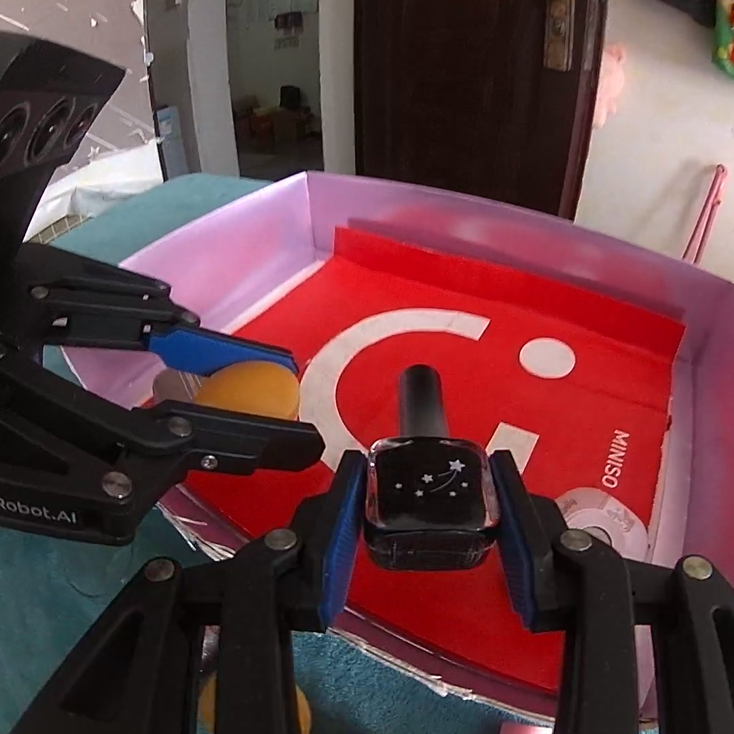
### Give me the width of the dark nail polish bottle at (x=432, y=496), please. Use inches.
1.3

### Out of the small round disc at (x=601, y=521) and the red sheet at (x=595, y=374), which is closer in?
small round disc

